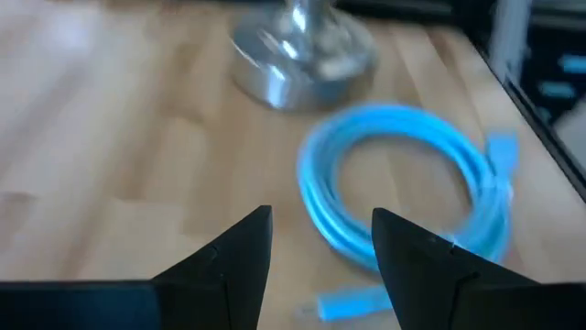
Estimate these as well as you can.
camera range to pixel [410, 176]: 0.21m
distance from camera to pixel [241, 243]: 0.08m
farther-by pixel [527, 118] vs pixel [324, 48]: 0.04m
